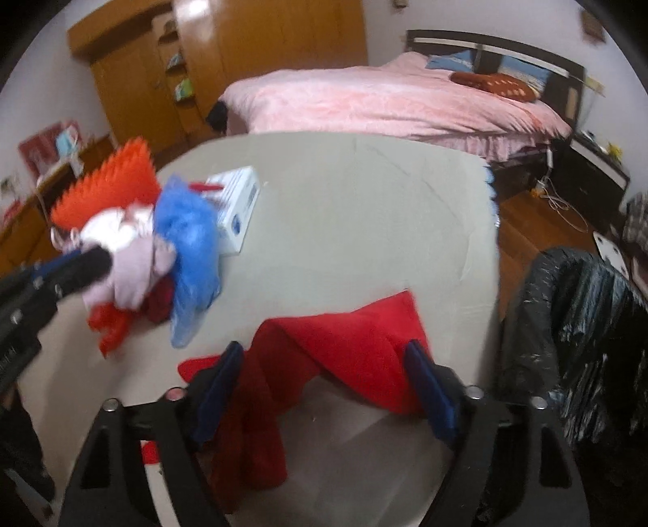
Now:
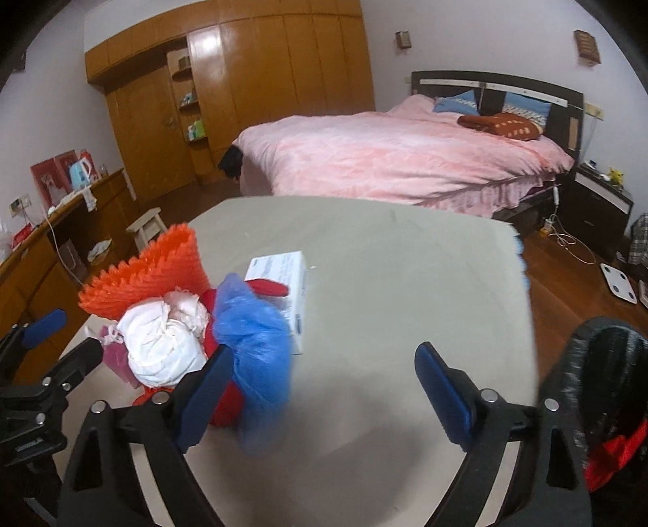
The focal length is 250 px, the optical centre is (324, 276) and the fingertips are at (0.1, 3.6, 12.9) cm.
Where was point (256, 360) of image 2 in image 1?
[181, 241]
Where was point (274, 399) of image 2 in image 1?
[197, 280]
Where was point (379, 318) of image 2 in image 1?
[321, 223]
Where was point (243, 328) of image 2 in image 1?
[172, 212]
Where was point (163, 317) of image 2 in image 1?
[116, 220]
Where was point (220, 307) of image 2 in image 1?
[159, 201]
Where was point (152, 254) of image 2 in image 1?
[110, 167]
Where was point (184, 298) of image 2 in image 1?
[140, 208]
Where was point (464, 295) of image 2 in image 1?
[415, 204]
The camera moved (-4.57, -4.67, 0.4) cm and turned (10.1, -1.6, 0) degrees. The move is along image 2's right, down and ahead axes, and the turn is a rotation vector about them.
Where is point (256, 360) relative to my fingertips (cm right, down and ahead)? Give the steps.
Same point in image 1: (181, 241)
Lens distortion: too large to triangulate
Estimated depth ≈ 13.7 cm
Right of the camera ≈ -4.0 cm
Down from the camera ≈ 4.9 cm
From the fingertips = (right, down, depth) - fingertips = (-4.0, 4.9, 13.7) - (0.1, 3.6, 12.9) = (-4.1, 1.3, 0.8) cm
Would closing now pinch that exact spot? maybe
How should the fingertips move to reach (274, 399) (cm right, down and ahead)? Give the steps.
Same point in image 1: (197, 280)
Lens distortion: too large to triangulate
Estimated depth ≈ 14.1 cm
Right of the camera ≈ -3.1 cm
Down from the camera ≈ 7.7 cm
From the fingertips = (right, down, depth) - fingertips = (-3.1, 7.7, 14.1) - (0.1, 3.6, 12.9) = (-3.2, 4.1, 1.2) cm
Would closing now pinch that exact spot? no
